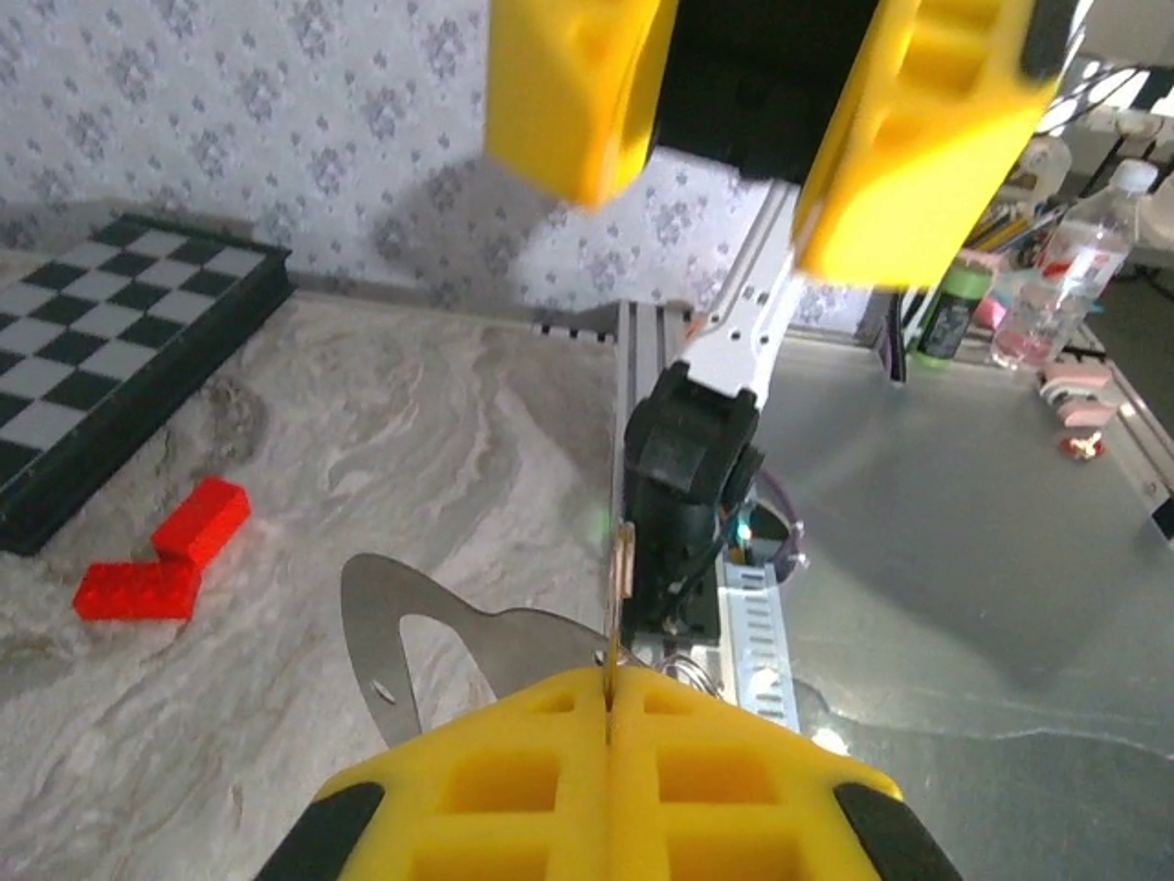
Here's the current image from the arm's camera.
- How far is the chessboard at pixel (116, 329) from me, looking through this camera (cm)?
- The chessboard at pixel (116, 329) sits about 58.3 cm away.
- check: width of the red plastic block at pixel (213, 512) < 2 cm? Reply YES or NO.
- NO.
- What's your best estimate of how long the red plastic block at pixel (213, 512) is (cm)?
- Roughly 6.2 cm.
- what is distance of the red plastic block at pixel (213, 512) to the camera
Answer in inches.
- 19.0 in.
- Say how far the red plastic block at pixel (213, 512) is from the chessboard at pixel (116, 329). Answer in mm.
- Somewhere around 218 mm.
